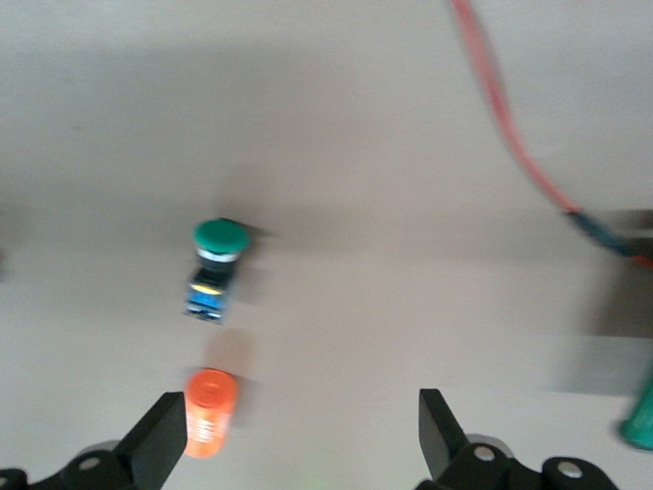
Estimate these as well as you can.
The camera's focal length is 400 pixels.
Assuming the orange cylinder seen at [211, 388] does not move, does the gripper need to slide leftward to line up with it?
yes
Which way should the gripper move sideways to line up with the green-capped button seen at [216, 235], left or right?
left
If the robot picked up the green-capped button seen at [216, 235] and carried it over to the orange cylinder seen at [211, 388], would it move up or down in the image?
down
